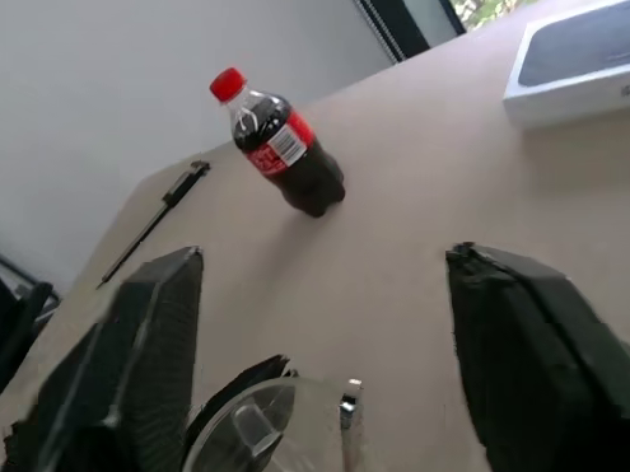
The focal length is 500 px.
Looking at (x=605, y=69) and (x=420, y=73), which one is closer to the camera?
(x=605, y=69)

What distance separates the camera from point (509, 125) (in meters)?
0.381

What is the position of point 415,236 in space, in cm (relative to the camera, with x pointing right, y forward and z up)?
(7.3, 36.9, 0.0)

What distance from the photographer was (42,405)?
0.192 ft

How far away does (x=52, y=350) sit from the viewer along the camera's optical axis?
64.3cm

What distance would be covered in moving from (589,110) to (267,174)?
240 mm

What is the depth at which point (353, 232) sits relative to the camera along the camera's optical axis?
16.34 inches

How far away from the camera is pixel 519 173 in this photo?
13.61 inches

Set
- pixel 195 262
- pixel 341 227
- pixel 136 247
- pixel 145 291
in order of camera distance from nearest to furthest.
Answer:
1. pixel 145 291
2. pixel 195 262
3. pixel 341 227
4. pixel 136 247

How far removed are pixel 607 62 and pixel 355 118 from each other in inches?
9.79

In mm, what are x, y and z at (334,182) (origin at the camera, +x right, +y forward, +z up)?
(16, 435, 46)

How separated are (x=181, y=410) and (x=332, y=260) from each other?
0.334m

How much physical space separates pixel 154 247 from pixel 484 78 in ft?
1.455

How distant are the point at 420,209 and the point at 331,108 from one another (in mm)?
246

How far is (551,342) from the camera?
0.067 metres

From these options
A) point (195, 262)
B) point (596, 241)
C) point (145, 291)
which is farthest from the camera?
point (596, 241)

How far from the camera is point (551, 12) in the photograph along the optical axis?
43.1 centimetres

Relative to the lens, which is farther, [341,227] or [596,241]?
[341,227]

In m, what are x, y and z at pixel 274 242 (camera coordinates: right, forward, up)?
(-0.039, 0.477, -0.006)

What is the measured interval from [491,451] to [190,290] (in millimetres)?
57

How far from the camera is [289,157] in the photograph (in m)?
0.409

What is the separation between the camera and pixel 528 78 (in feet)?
1.156

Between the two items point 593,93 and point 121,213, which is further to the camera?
point 121,213
